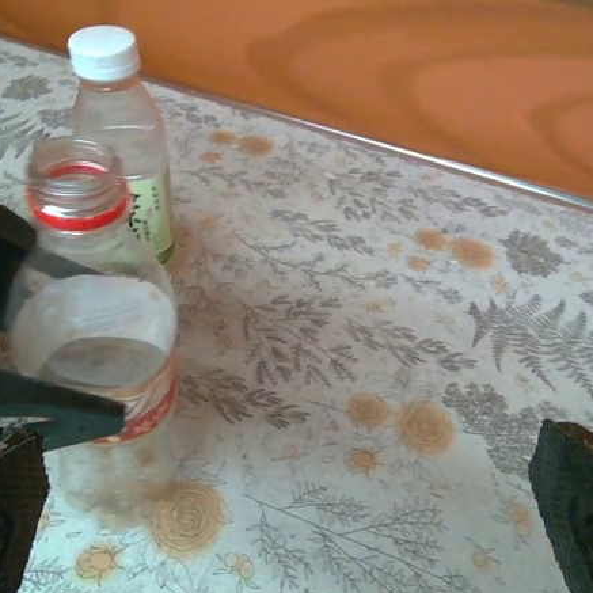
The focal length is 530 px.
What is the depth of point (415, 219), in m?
0.528
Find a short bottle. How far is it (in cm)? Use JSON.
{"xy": [92, 322], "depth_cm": 20.0}
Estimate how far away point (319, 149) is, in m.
0.599
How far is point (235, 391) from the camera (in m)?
0.384
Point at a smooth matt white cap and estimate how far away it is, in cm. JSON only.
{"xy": [105, 53], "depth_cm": 30.2}
